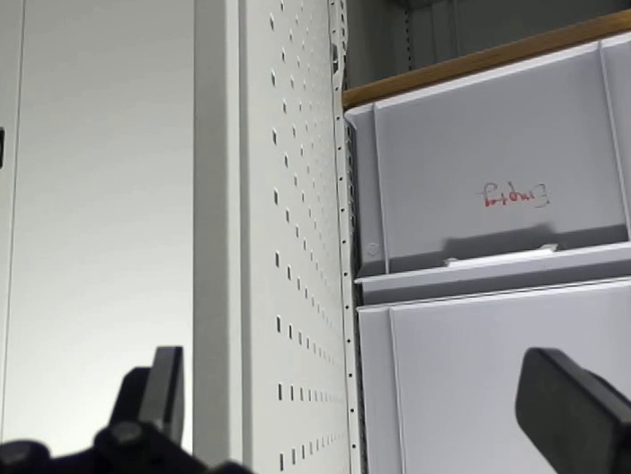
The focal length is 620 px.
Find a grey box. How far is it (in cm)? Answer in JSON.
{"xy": [510, 164], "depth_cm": 81.9}
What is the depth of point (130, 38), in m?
1.158
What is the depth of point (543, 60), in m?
0.815
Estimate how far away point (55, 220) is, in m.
1.186
